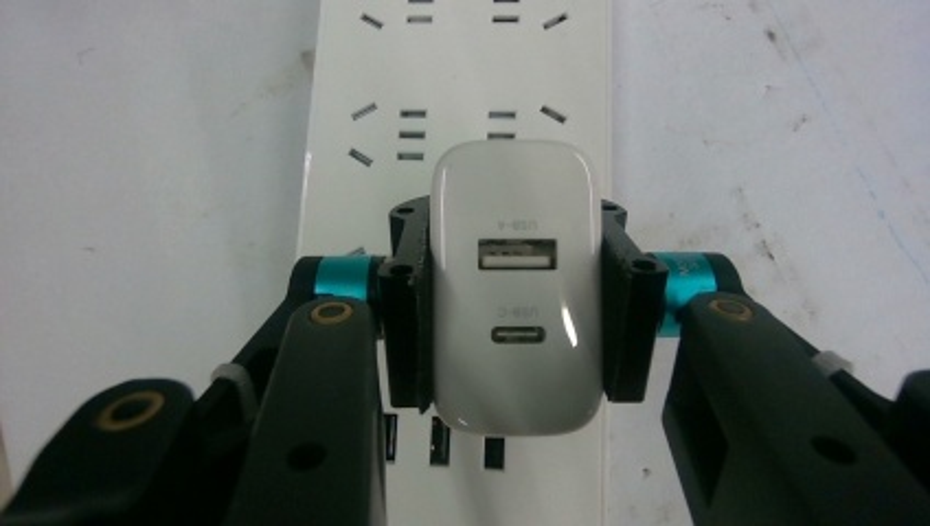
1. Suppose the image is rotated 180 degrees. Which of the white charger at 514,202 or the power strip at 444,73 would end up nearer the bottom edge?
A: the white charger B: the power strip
B
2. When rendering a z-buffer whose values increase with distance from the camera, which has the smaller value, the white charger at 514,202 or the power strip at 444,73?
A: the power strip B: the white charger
B
